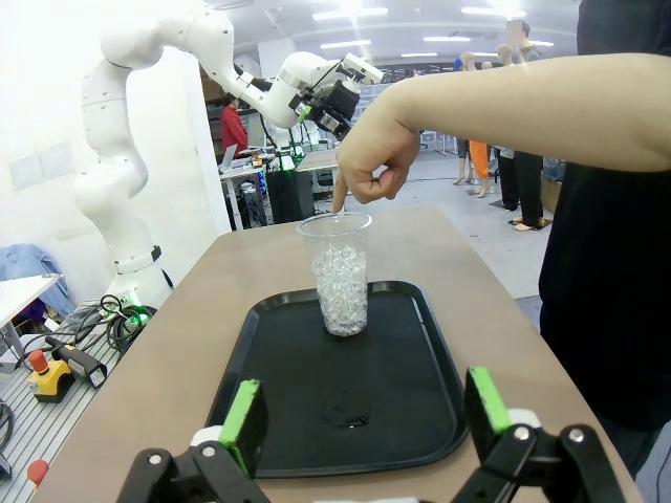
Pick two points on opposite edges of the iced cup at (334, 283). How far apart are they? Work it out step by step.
Physical size ≈ 15.0 cm
Endpoints: (334, 214), (334, 334)
Apparent size = 334 - 214 = 120 px
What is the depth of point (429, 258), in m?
0.653
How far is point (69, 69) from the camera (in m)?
1.598
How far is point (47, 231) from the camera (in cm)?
200.0
